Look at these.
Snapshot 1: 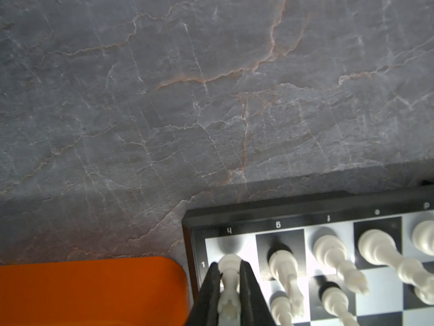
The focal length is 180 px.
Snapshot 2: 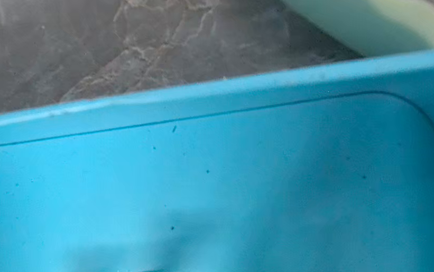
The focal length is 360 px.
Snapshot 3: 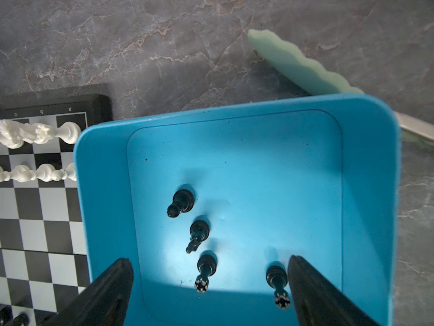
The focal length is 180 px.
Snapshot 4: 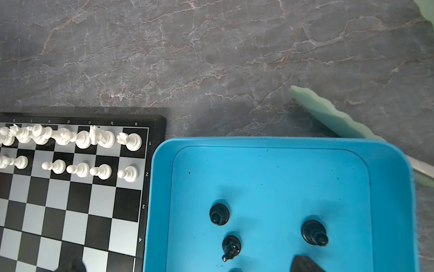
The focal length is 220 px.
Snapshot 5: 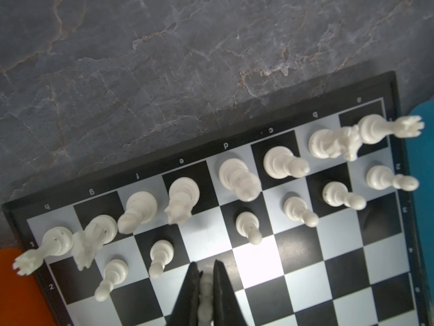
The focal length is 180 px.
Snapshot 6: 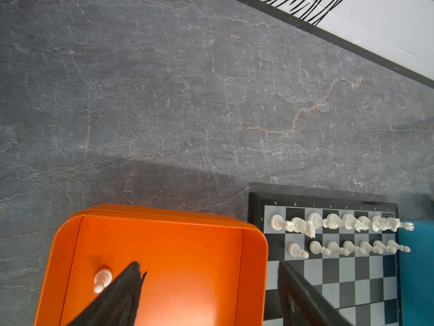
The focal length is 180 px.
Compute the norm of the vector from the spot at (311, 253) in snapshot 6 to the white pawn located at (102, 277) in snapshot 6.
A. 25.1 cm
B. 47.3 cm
A.
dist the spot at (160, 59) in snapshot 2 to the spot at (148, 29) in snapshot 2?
1.0 cm
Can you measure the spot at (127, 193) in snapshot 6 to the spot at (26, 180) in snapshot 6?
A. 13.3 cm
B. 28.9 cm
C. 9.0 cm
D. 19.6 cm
C.
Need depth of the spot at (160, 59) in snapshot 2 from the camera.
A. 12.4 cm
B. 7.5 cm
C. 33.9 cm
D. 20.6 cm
A.
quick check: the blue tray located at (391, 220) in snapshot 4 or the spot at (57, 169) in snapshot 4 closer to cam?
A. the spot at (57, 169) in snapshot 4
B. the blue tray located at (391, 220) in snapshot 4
B.
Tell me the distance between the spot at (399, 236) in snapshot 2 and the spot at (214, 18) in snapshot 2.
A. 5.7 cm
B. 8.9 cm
B.
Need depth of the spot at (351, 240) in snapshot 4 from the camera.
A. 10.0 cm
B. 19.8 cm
B.
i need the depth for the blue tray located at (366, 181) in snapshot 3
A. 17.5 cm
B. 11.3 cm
B.
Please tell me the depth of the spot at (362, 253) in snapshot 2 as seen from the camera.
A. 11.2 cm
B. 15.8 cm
A.
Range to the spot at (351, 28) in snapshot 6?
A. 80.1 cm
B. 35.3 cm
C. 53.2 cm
B.
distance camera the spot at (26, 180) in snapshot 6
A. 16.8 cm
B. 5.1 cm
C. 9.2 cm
A.
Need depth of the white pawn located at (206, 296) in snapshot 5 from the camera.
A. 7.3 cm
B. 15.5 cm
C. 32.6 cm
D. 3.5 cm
A.
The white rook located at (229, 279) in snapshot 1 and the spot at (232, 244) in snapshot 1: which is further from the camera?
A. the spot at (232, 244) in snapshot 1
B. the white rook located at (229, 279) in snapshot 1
A.
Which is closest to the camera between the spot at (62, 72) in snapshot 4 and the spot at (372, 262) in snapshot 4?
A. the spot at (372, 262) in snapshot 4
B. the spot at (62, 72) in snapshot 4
A.
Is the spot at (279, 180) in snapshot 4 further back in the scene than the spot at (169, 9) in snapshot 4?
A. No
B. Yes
A.
